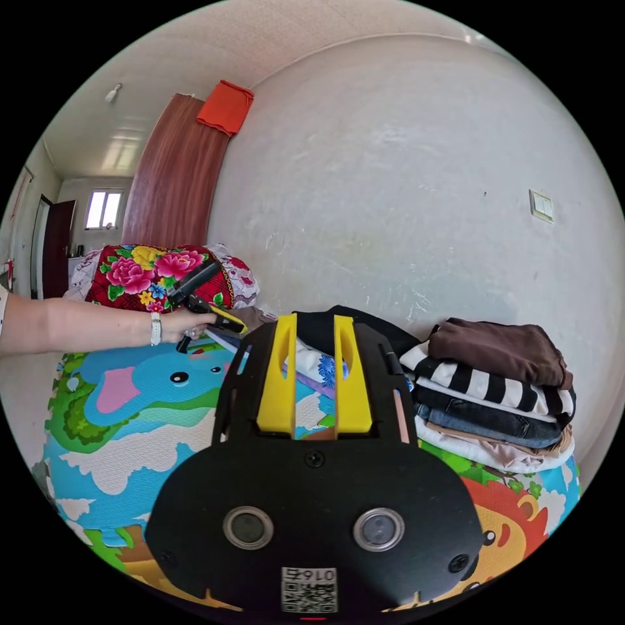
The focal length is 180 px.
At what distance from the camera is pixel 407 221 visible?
0.712 metres

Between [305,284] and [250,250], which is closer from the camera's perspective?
[305,284]

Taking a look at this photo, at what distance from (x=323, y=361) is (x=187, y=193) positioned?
200.9cm

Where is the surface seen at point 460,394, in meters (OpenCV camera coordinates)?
(0.337, 0.173, 0.319)

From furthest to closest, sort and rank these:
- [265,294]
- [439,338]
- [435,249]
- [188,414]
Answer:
[265,294]
[435,249]
[439,338]
[188,414]

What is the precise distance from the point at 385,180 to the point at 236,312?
1.122m

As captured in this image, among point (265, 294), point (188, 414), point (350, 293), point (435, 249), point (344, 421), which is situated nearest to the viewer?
point (344, 421)

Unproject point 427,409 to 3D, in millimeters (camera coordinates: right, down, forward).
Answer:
(300, 238, 395)

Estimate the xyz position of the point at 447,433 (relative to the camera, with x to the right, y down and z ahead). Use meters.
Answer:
(0.345, 0.295, 0.340)

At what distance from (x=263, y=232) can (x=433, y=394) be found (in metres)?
1.332

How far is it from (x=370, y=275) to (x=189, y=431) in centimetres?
91.4

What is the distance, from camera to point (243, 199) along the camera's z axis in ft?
4.267

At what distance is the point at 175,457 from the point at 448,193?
4.096 ft

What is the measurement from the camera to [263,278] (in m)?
1.269

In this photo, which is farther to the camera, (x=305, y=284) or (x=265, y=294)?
(x=265, y=294)

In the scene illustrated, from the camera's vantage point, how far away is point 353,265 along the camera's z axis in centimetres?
90.2

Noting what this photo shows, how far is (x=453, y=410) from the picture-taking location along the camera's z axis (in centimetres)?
33.4

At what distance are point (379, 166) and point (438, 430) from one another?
1.118 metres

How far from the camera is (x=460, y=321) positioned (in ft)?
1.991

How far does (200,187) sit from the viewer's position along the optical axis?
1377 mm

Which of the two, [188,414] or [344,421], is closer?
[344,421]

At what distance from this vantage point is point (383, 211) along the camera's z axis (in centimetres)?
76.3

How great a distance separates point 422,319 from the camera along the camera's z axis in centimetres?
75.7
